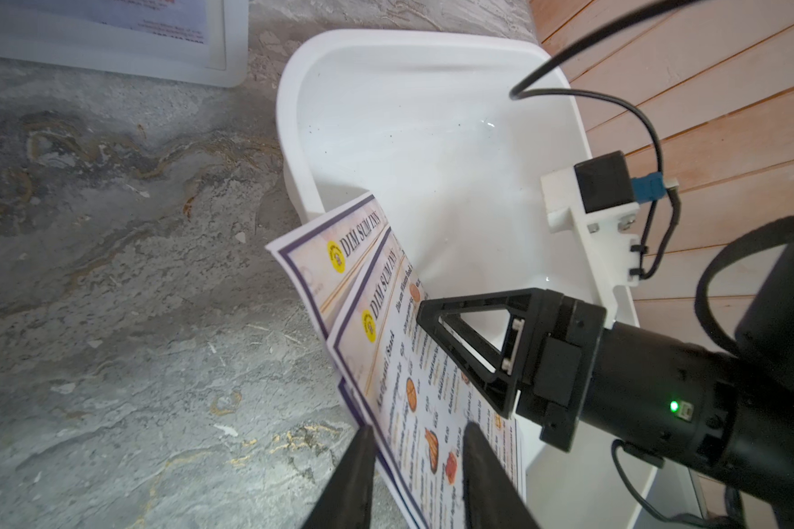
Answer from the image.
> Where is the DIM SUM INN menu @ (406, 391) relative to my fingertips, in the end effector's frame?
Left 6 millimeters, down 25 millimeters, forward 39 millimeters
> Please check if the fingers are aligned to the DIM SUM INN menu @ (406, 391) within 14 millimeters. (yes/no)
No
